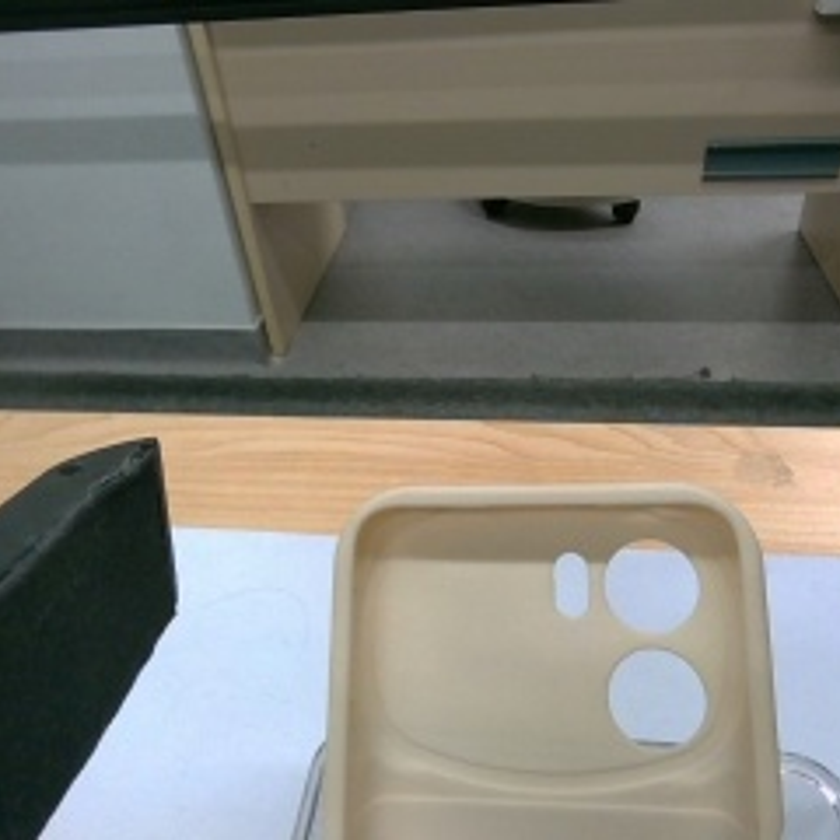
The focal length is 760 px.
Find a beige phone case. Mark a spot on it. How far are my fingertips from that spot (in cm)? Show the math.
Where the fingertips would meet: pixel (513, 462), depth ≈ 11.2 cm
Beige phone case: pixel (484, 750), depth ≈ 14.5 cm
Ahead = object depth - fingertip depth = 14.5 - 11.2 = 3.3 cm
Right of the fingertips ≈ -0.3 cm
Down from the fingertips ≈ 5.7 cm
Distance = √(ahead² + right² + down²) = √(3.3² + (-0.3)² + 5.7²) = 6.6 cm
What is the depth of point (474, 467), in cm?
34.1
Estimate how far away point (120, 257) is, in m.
1.44
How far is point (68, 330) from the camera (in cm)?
157.2
